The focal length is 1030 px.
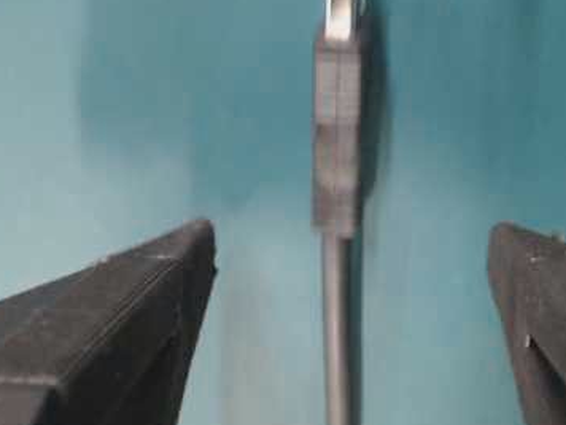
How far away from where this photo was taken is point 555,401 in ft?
0.41

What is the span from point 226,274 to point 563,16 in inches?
2.79

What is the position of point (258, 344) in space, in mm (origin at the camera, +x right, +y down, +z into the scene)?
(-4, 23, 185)

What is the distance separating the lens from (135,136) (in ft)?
0.56

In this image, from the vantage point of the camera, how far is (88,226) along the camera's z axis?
0.18 metres

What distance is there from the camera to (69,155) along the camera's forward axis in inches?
6.79

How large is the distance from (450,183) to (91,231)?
61mm

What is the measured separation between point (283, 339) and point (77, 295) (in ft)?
0.25

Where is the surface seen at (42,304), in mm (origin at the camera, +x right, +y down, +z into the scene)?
(-25, 9, 108)

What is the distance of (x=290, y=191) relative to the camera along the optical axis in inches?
6.83

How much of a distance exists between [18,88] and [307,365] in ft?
0.23

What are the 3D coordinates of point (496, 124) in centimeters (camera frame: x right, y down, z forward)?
(3.5, -1.4, 16.8)

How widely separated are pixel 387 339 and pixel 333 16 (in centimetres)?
6.1

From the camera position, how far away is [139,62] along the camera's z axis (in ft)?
0.55

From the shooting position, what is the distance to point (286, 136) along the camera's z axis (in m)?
0.17

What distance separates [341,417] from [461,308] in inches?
1.15

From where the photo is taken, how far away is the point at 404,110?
0.17 m

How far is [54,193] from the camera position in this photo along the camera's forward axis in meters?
0.17
